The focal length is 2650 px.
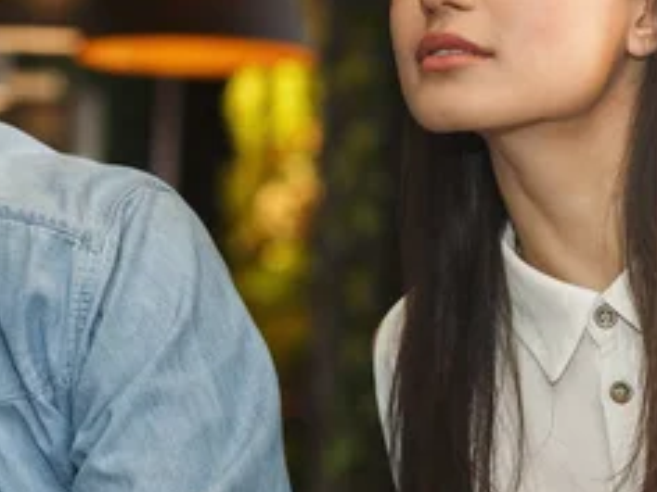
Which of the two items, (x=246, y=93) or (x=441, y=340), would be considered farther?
(x=246, y=93)

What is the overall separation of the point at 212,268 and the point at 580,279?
0.36 metres

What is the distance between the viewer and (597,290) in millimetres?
2585

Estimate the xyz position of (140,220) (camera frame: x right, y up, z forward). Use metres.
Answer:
(-0.18, 0.02, 2.50)

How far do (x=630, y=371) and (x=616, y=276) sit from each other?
107mm

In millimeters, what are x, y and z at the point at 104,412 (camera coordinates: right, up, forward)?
(-205, -153, 2418)

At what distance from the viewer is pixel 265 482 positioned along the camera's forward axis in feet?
7.92

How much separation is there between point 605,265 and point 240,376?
0.39 meters

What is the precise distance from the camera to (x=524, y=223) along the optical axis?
2622 mm

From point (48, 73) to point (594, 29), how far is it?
520 inches

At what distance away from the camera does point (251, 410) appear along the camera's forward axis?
243 cm

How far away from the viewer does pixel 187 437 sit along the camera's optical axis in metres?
2.38

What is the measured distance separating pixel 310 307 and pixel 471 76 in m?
5.99

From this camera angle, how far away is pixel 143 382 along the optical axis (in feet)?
7.86

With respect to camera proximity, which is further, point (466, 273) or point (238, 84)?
point (238, 84)

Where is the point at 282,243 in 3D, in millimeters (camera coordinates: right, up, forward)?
(-188, 11, 10837)

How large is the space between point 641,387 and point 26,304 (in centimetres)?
58

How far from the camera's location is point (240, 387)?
244 cm

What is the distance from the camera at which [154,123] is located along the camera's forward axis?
41.0 ft

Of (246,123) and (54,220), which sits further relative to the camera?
(246,123)

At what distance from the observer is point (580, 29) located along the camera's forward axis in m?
2.49
